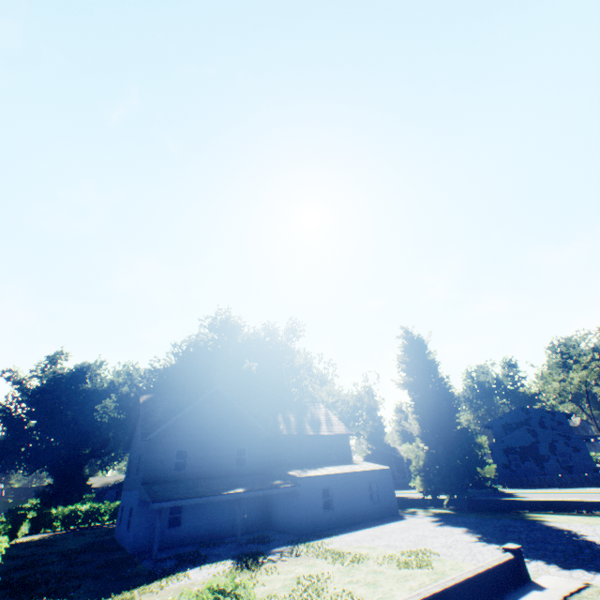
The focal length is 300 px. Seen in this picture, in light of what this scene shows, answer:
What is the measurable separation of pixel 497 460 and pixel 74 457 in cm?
7097

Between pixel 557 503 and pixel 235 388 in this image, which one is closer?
pixel 557 503

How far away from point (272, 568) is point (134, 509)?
13.4 meters

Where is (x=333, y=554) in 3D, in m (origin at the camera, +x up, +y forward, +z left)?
(-12.94, 15.25, -1.69)

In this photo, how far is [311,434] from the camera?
99.6 feet

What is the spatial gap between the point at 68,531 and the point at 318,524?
103 feet

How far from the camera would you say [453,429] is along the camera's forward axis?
27453 millimetres

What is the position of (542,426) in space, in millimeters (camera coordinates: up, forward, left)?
(-19242, 45781, -36983)

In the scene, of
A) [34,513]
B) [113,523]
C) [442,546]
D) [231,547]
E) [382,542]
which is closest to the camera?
[442,546]

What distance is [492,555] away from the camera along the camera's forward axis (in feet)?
42.4

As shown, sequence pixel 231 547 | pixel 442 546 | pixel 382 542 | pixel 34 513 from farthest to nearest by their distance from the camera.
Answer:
pixel 34 513 → pixel 231 547 → pixel 382 542 → pixel 442 546

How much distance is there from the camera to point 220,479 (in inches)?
907

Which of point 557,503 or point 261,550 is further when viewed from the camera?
point 557,503

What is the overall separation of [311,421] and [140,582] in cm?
2128

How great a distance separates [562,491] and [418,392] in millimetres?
17292

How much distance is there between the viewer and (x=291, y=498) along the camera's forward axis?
22.8 meters

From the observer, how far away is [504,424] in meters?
48.6

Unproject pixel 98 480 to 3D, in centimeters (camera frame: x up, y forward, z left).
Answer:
(-4459, 7412, 4969)

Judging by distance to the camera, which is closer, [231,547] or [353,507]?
[231,547]

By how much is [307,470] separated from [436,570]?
14.6 metres

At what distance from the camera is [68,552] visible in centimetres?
2180

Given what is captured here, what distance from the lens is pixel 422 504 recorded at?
91.4 feet

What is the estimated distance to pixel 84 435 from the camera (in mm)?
58125
